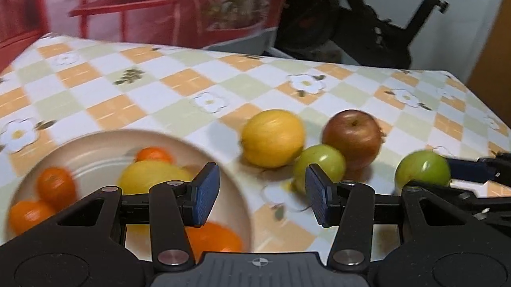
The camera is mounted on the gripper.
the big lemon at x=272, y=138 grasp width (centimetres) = 5.8
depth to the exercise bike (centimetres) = 136.0
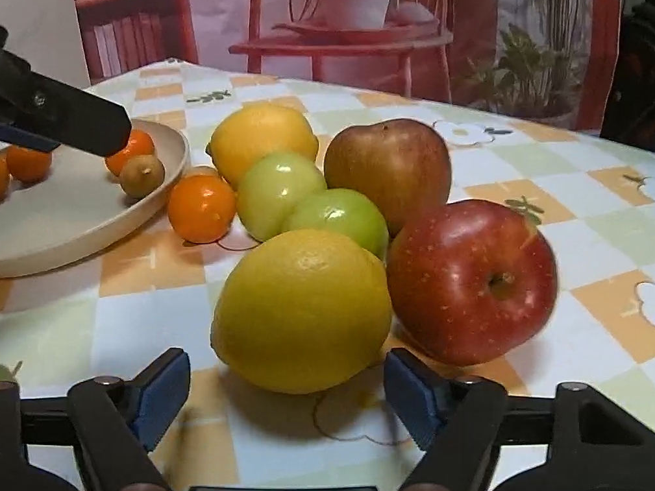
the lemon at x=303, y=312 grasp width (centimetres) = 4.9
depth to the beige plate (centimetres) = 28.5
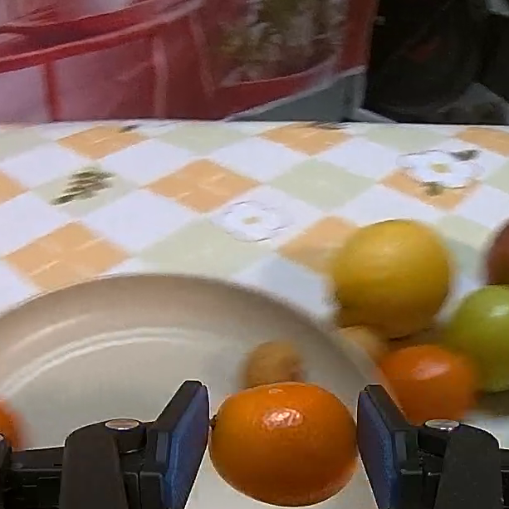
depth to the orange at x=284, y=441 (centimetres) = 14.3
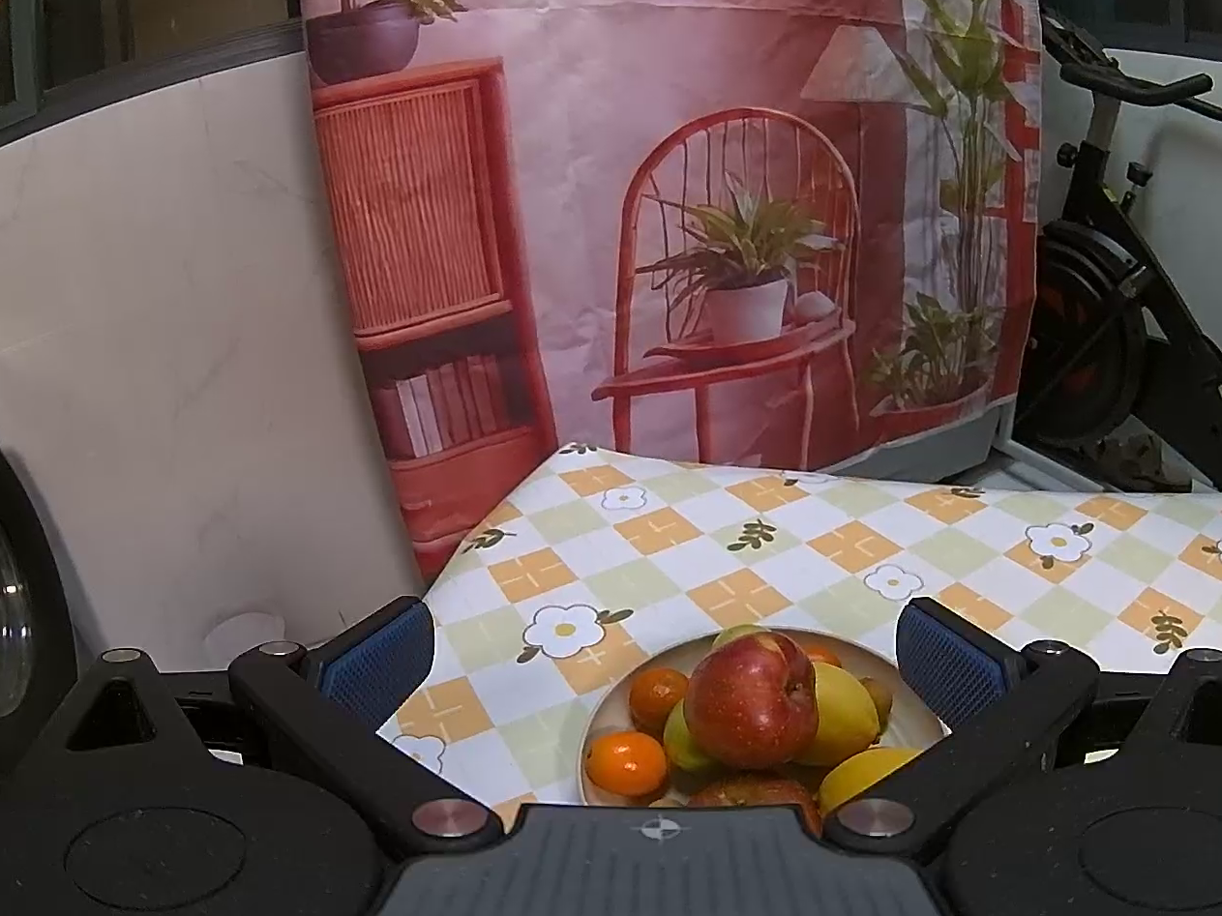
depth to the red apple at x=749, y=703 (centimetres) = 28.9
